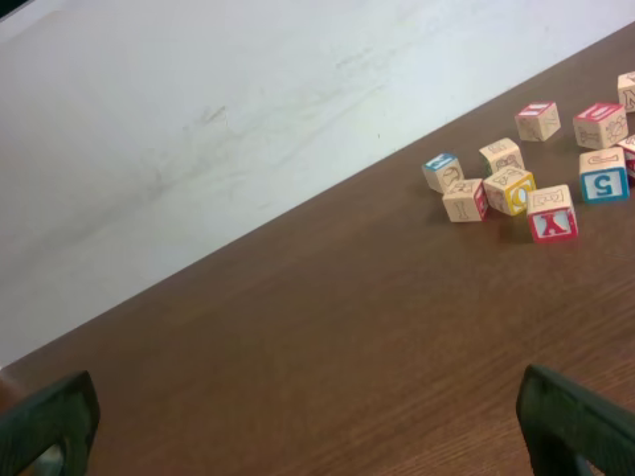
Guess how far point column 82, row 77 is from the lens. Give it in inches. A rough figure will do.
20 in
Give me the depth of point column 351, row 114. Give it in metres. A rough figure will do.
0.59 m
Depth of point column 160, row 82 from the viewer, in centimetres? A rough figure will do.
53 cm
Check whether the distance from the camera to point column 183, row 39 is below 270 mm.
no
